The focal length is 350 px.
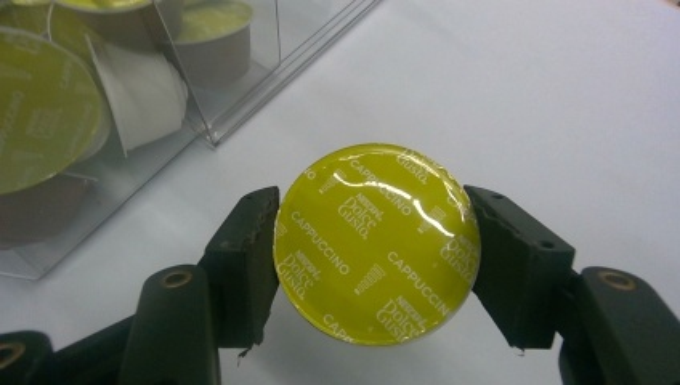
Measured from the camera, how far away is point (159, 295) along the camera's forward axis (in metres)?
0.06

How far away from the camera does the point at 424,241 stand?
0.276ft

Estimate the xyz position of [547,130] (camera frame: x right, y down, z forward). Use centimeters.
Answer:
(12.9, -3.8, 21.5)

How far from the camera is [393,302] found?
0.08 m

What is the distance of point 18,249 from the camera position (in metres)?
0.16

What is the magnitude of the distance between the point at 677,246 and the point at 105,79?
28.6 centimetres

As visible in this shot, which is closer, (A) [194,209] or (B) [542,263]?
(B) [542,263]

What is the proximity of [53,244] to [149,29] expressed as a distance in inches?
4.27

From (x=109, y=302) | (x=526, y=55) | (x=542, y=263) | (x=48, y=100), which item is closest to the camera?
(x=542, y=263)

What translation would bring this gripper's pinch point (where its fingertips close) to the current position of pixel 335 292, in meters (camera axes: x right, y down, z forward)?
(-0.010, 0.018, -0.029)

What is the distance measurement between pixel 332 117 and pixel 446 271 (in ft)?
0.46

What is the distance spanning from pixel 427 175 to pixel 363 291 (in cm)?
3.2

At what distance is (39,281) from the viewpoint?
0.498 ft

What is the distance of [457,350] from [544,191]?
10.3 cm

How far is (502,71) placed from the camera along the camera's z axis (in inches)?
9.17

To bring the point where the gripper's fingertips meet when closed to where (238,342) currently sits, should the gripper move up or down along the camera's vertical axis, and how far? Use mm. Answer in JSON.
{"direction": "down", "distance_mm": 25}

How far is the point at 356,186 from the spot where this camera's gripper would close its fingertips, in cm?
2.6

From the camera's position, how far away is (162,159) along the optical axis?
0.597 ft

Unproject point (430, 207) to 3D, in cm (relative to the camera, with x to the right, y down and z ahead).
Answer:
(2.2, 0.4, 8.6)

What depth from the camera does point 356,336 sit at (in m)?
0.08

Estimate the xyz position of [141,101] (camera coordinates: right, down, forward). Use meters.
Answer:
(-0.082, -0.037, 0.144)

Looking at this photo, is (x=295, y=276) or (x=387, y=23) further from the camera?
(x=387, y=23)

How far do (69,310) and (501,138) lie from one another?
0.774 ft

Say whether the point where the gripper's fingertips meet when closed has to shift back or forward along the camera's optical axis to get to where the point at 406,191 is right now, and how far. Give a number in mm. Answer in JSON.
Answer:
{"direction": "back", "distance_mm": 26}

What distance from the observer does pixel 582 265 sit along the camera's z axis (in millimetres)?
179

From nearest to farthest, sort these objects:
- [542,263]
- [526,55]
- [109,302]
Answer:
1. [542,263]
2. [109,302]
3. [526,55]
